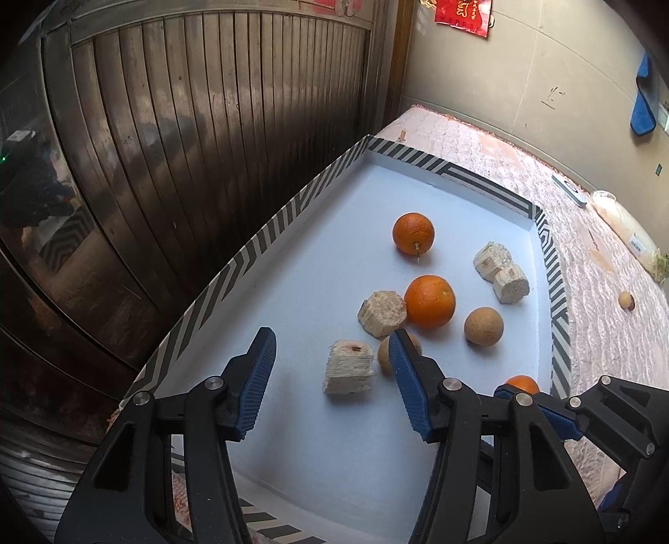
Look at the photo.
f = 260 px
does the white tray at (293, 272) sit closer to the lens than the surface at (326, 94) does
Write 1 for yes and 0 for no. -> 1
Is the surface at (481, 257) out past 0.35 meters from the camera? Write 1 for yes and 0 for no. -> 0
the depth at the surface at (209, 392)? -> About 7.1 centimeters from the camera.
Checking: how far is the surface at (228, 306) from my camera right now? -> The depth is 14.8 centimeters.
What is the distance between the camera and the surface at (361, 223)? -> I'd say 21.6 centimeters.
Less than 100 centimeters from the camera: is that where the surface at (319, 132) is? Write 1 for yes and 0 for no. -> 1
